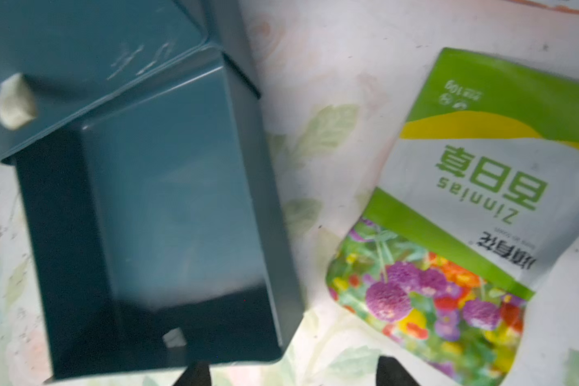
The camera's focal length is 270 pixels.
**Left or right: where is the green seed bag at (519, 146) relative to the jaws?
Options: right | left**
right

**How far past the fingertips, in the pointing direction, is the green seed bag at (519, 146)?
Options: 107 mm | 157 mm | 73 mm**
107 mm

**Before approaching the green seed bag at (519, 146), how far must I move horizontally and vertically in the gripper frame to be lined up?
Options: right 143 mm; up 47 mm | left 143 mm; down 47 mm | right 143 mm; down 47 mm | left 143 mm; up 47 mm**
right 143 mm; up 47 mm

